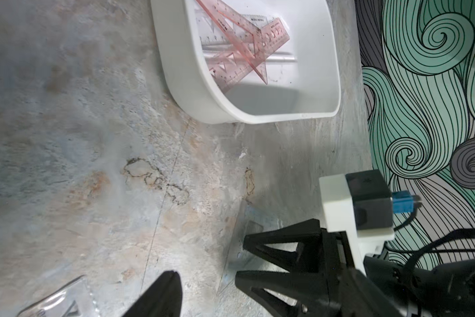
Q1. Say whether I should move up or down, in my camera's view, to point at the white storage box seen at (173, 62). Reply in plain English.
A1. The answer is up.

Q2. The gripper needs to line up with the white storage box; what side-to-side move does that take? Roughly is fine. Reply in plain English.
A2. Approximately 62 millimetres left.

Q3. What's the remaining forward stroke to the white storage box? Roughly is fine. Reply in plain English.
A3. Still 108 millimetres.

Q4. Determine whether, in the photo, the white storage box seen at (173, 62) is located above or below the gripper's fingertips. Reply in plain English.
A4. The white storage box seen at (173, 62) appears above the gripper's fingertips in the photo.

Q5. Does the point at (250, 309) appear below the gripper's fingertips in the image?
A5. Yes.

